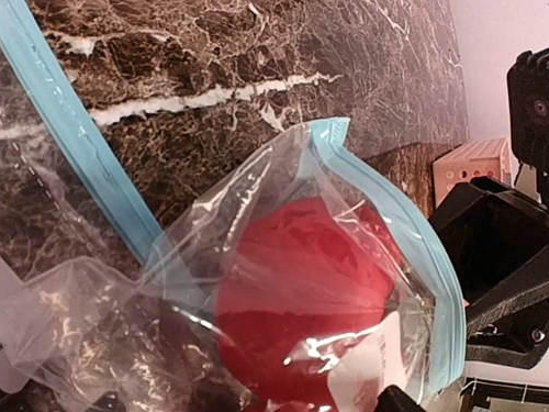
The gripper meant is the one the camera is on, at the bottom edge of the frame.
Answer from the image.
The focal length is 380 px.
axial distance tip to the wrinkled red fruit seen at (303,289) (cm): 1.2
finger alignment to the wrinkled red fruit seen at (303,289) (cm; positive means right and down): [1.2, -3.3]
